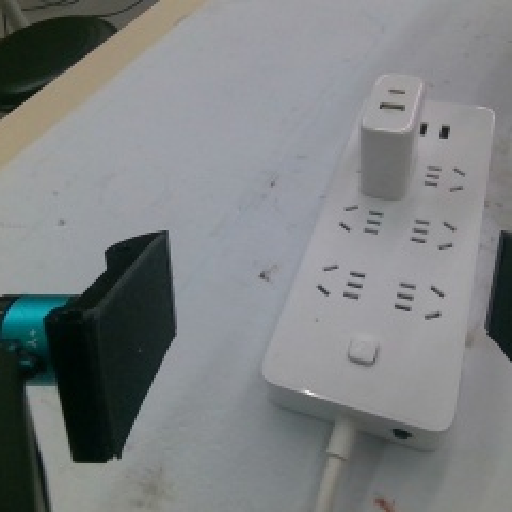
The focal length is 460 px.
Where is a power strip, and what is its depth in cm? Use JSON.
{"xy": [363, 357], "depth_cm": 20.7}
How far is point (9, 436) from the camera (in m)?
0.053
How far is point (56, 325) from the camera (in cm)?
7.2
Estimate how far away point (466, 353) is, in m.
0.236
